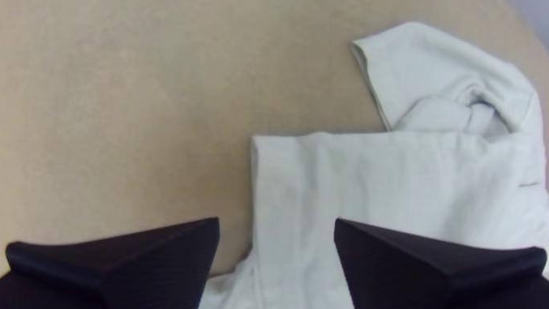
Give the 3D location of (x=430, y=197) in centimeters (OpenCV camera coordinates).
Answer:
(11.3, 3.1, 17.9)

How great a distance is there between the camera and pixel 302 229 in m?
0.16

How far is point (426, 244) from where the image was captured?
0.06 m

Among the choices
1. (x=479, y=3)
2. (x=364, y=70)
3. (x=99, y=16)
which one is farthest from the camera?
(x=479, y=3)

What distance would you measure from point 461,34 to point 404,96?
10.5 centimetres

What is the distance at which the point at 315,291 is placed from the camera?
162 mm

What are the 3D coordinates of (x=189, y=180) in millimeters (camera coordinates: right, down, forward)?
(-44, 14, 141)

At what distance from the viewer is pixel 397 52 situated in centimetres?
17.1

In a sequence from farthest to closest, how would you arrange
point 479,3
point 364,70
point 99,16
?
point 479,3 > point 364,70 > point 99,16

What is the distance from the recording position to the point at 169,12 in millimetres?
132

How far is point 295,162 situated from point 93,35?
0.14 meters

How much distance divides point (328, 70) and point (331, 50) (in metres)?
0.01

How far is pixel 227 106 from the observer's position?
0.14 m

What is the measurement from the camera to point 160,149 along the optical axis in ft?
0.45

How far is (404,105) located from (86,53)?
200 millimetres

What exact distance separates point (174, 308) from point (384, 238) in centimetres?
6.3

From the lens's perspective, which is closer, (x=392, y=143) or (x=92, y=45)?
(x=92, y=45)

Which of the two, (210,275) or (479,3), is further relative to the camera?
(479,3)

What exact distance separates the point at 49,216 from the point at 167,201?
0.08 meters

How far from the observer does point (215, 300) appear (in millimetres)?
145

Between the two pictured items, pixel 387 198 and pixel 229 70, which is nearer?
pixel 229 70

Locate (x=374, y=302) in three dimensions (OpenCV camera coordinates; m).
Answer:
(0.030, 0.044, 0.071)

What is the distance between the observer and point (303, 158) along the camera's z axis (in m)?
0.16
